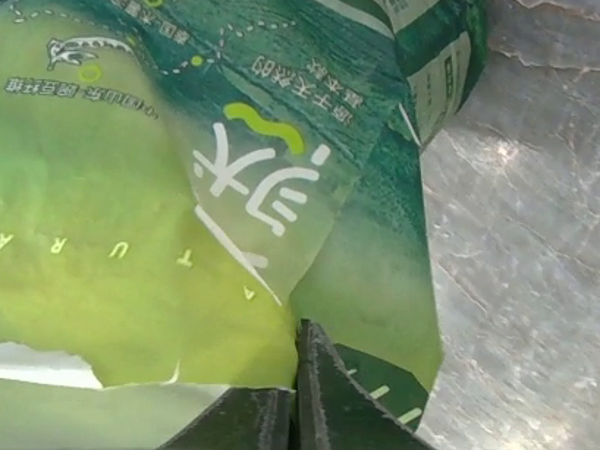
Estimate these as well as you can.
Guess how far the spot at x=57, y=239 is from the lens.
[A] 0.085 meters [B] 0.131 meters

B

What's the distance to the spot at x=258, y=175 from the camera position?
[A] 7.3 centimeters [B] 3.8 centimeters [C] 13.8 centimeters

C

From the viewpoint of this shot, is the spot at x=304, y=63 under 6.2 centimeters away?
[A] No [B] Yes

A

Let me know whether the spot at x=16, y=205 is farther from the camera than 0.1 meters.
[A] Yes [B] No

A

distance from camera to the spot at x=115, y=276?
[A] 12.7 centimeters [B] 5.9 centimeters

A

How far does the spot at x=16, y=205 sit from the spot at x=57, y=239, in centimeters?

1.3 centimeters

